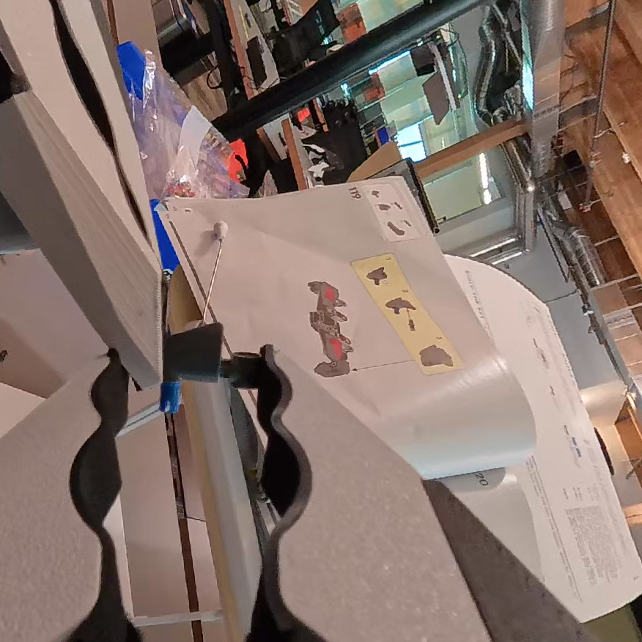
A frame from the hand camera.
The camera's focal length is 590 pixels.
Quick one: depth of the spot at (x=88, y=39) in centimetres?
14.6
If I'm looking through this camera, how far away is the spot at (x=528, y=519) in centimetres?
40.4
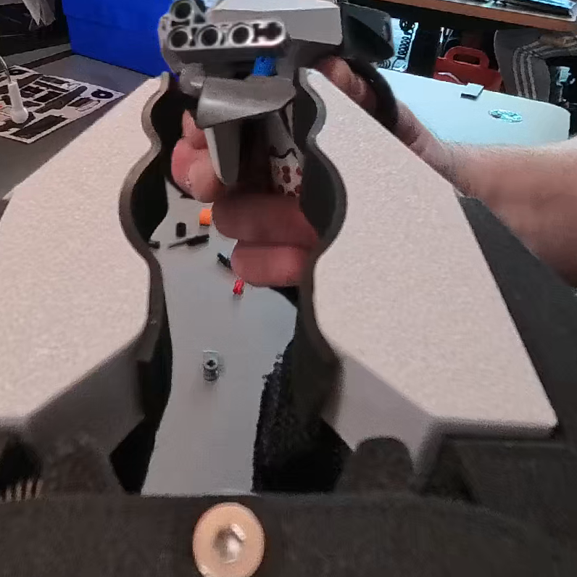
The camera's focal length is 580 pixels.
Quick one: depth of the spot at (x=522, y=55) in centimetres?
185.2
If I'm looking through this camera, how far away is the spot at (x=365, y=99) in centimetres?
21.8
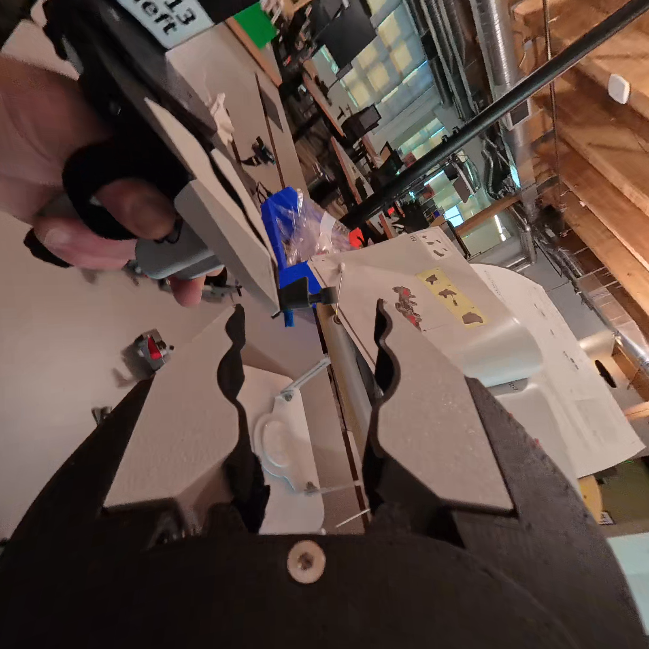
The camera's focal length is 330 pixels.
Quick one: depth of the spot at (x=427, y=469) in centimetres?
6.7
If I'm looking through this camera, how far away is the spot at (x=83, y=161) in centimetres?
13.4
